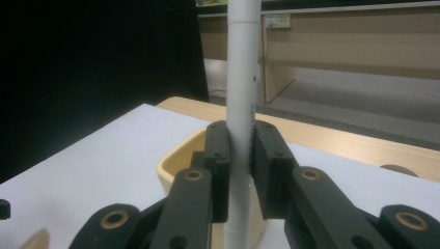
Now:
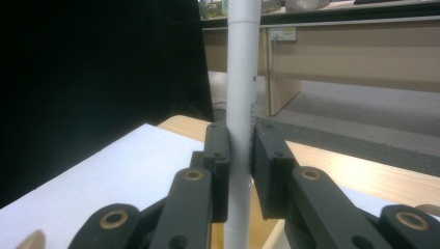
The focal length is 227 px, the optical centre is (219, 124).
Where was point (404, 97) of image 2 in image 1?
[395, 84]
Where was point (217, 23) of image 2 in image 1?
[212, 9]
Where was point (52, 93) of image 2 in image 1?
[52, 78]
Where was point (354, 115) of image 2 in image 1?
[346, 102]
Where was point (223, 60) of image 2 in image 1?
[220, 49]
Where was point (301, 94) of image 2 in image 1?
[296, 82]
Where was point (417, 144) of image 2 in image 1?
[405, 129]
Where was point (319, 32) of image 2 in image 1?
[312, 19]
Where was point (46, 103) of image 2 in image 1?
[47, 87]
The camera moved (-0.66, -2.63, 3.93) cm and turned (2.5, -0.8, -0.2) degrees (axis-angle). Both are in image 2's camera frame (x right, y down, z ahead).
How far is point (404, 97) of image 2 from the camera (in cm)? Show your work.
Same point in image 1: (395, 84)
Lens distortion: small
With the camera's turn undone = (395, 84) rotated by (-2.5, 0.8, 0.2) degrees = (399, 94)
Shift in x = 399 - 404 = -5 px, too small to triangulate
Depth ≈ 190.2 cm
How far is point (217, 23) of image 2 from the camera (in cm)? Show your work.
Same point in image 1: (212, 9)
Lens distortion: small
With the camera's turn undone = (212, 9) rotated by (-2.5, 0.8, 0.2) degrees = (216, 21)
Shift in y = 21 - 23 = -2 px, too small to triangulate
Depth ≈ 142.5 cm
